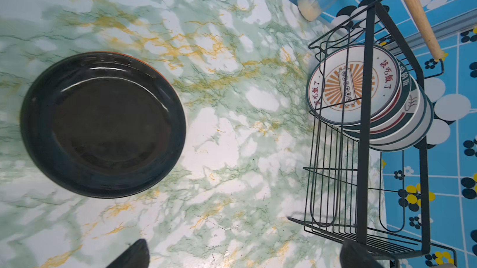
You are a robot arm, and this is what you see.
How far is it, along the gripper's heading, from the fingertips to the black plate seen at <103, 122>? About 6.1 inches.
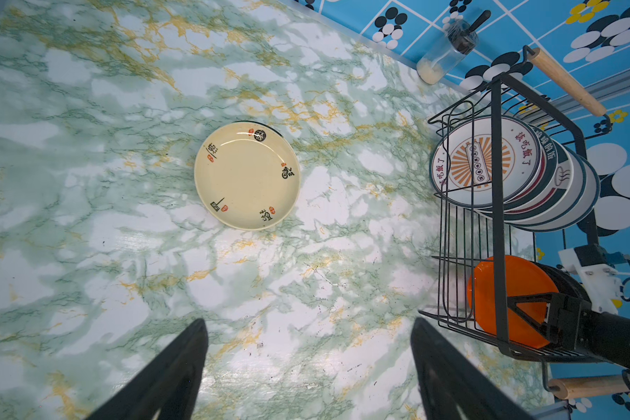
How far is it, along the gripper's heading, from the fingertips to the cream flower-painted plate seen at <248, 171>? About 10.7 inches.
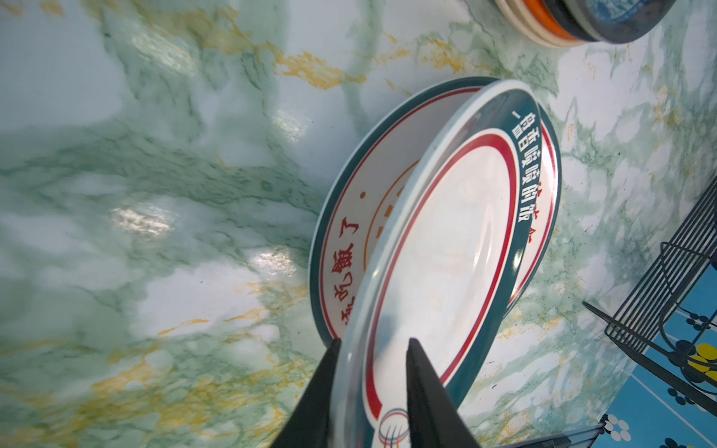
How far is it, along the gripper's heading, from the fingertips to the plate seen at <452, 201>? About 2.1 inches.
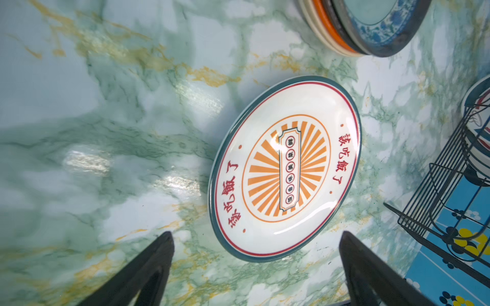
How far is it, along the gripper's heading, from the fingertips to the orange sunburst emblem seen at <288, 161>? About 3.3 inches.
